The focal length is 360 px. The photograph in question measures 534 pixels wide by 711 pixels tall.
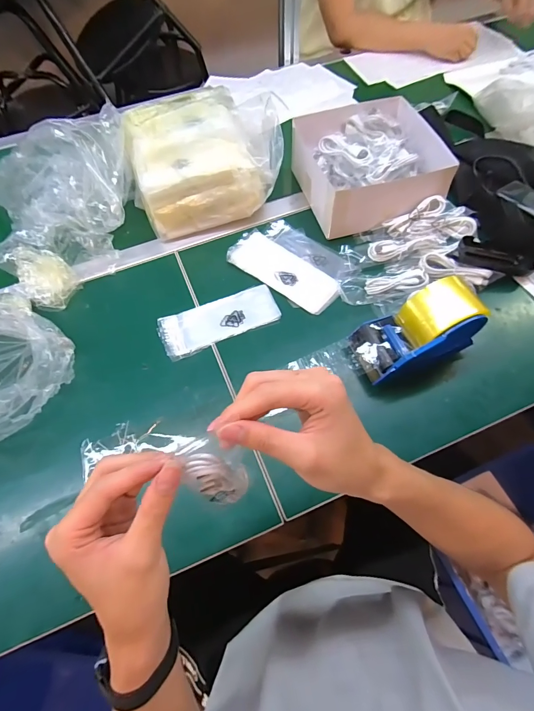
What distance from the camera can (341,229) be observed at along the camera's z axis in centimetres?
57.4

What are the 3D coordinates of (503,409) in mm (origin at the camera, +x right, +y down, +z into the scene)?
(293, 67, 445)

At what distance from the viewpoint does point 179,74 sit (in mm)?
1485

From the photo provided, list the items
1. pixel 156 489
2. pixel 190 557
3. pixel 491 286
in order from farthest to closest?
pixel 491 286
pixel 190 557
pixel 156 489

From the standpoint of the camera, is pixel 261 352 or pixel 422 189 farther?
pixel 422 189

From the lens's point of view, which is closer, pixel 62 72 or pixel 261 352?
pixel 261 352

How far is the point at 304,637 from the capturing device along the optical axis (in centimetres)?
39.3

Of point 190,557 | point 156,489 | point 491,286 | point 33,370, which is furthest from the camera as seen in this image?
point 491,286

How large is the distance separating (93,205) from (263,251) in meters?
0.274

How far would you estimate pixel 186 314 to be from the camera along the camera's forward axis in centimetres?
53.5

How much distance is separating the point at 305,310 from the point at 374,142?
0.314 m

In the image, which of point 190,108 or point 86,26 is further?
point 86,26

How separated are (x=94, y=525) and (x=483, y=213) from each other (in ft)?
2.275

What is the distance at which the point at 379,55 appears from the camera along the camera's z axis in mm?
888

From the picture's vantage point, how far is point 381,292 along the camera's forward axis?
0.526 meters

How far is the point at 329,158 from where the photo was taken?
0.619 m

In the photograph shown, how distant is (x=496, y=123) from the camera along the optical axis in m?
0.717

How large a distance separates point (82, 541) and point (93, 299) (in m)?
0.427

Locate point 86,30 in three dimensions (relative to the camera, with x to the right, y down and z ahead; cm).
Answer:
(-66.2, -119.1, 131.3)

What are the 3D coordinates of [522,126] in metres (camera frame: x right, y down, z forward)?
(0.480, -0.432, 0.675)

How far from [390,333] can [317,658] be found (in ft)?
1.144

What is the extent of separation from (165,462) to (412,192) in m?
0.552

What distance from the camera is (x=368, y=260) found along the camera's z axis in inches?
22.41
